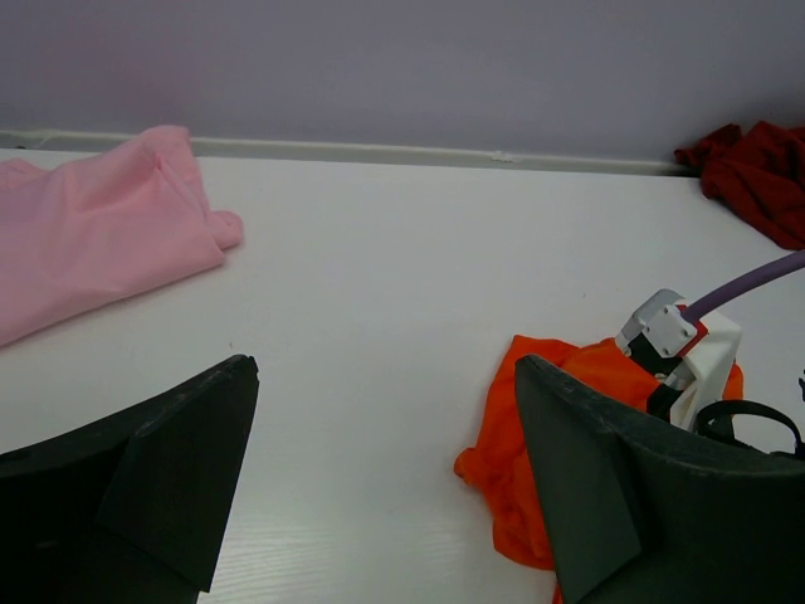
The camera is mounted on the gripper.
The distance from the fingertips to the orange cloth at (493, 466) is 27 centimetres.
